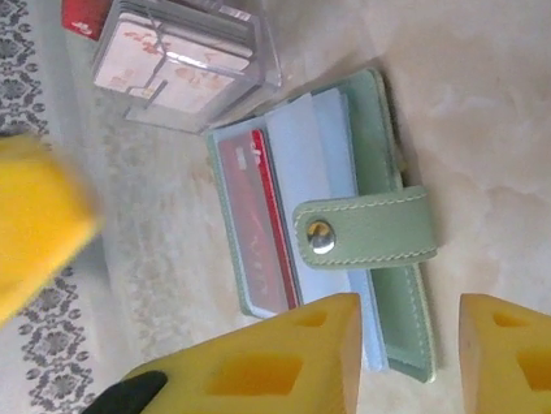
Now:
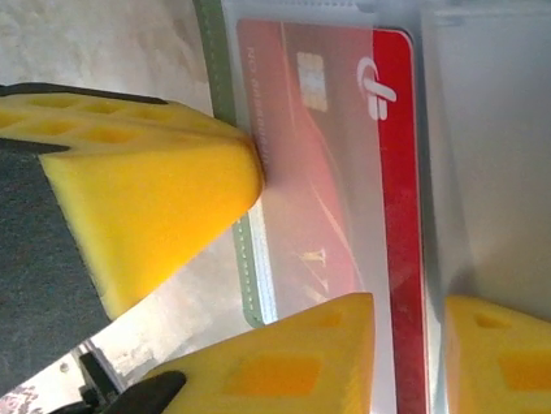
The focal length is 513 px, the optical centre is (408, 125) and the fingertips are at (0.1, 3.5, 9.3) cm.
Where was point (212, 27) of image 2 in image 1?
[212, 150]
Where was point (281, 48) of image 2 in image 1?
[231, 149]
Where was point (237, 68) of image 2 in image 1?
[223, 164]
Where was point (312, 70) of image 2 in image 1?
[240, 154]
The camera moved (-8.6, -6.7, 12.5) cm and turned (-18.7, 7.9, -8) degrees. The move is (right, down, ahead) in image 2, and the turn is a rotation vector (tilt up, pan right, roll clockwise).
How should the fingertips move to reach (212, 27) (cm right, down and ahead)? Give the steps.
Match in image 1: (212, 150)
Lens distortion: small
With the camera's turn undone = (212, 150) rotated by (18.7, -7.9, 8) degrees = (124, -62)
Parallax in y = -62 - 27 = -89 px
Pixels from centre = -62 - 125 = -187 px
Depth = (focal length * move down - pixels from centre * move ahead) / parallax = (513 * (-6.7) - (-187) * 12.5) / (-89) = (-3437.1 - (-2337.5)) / (-89) = -1099.6 / (-89) = 12.4 cm
Right of the camera = (x - centre x) * depth / focal length = (212 - 408) * 12.4 / 513 = -4.7 cm
Down from the camera = (y - centre y) * depth / focal length = (27 - 125) * 12.4 / 513 = -2.4 cm
Offset = (right, down, depth) - fingertips = (-4.7, -2.4, 12.4) - (0.1, 3.5, 9.3) = (-4.8, -5.9, 3.1) cm
Would closing now pinch that exact spot? no
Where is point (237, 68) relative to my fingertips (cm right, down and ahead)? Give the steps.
Match in image 1: (223, 164)
Lens distortion: small
With the camera's turn undone = (223, 164) rotated by (18.7, -7.9, 8) degrees = (137, -44)
Parallax in y = -44 - 68 = -112 px
Pixels from centre = -44 - 125 = -169 px
Depth = (focal length * move down - pixels from centre * move ahead) / parallax = (513 * (-6.7) - (-169) * 12.5) / (-112) = (-3437.1 - (-2112.5)) / (-112) = -1324.6 / (-112) = 11.8 cm
Right of the camera = (x - centre x) * depth / focal length = (237 - 408) * 11.8 / 513 = -3.9 cm
Down from the camera = (y - centre y) * depth / focal length = (68 - 125) * 11.8 / 513 = -1.3 cm
Offset = (right, down, depth) - fingertips = (-3.9, -1.3, 11.8) - (0.1, 3.5, 9.3) = (-4.0, -4.8, 2.5) cm
Would closing now pinch that exact spot? no
